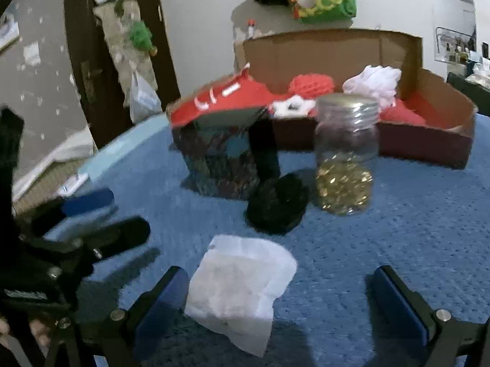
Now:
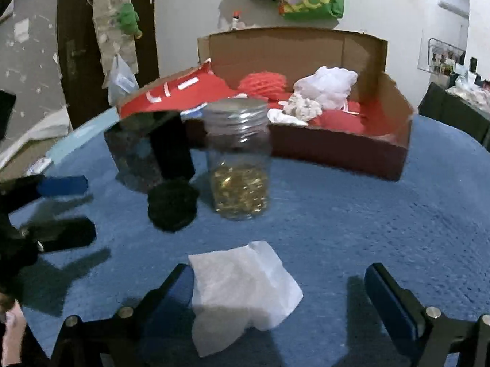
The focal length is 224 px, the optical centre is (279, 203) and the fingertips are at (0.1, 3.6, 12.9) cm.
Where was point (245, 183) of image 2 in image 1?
[354, 177]
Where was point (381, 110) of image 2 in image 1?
[429, 105]
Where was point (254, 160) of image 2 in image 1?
[364, 154]
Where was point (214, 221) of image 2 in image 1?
[325, 219]
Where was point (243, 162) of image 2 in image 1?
[352, 156]
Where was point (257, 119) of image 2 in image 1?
[372, 113]
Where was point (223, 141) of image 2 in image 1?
[336, 136]
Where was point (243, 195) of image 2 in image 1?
[353, 190]
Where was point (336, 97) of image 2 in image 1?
[388, 94]
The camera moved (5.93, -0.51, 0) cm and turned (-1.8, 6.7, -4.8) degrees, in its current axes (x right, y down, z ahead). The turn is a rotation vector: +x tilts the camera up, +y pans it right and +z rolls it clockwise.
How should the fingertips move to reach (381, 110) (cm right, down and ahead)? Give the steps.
In image 1: (429, 105)
Lens distortion: too large to triangulate
Depth ≈ 27.6 cm
Right of the camera ≈ 14.6 cm
Down from the camera ≈ -13.3 cm
Offset = (right, down, depth) - fingertips = (14.6, -13.3, 27.6) - (0.1, 3.6, 12.9) = (14.5, -16.9, 14.7) cm
If I closed now, would that point be between the fingertips? no
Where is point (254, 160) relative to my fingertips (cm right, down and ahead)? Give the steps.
In image 1: (364, 154)
Lens distortion: too large to triangulate
Depth ≈ 13.6 cm
Right of the camera = (x - centre x) × depth / focal length = (254 - 279) × 13.6 / 224 = -1.5 cm
Down from the camera = (y - centre y) × depth / focal length = (160 - 203) × 13.6 / 224 = -2.6 cm
Offset = (right, down, depth) - fingertips = (-1.5, -2.6, 13.6) - (0.1, 3.6, 12.9) = (-1.6, -6.2, 0.7) cm
If I closed now, would that point be between the fingertips? no
